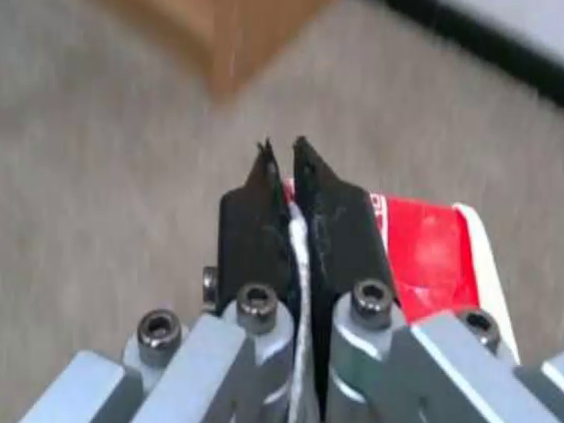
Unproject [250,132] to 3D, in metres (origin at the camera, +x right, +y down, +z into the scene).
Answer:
(-0.036, -0.067, 0.551)

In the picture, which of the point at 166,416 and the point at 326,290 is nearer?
the point at 166,416

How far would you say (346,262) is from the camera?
4.12 inches

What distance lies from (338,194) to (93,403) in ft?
0.226

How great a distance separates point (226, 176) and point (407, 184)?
19.7cm

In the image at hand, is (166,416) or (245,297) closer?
(166,416)

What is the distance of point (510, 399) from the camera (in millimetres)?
70

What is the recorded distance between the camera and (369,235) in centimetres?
11.1

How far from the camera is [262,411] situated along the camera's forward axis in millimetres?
91

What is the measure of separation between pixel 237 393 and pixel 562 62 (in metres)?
0.648

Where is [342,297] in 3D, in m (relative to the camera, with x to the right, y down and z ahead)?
(0.012, 0.013, 0.099)

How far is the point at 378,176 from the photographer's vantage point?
547mm

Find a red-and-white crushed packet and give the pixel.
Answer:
[433,252]

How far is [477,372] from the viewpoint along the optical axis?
7.4cm

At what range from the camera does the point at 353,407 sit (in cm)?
9.4

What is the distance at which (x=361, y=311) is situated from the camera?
0.093 m

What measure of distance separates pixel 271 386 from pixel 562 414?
0.046 m
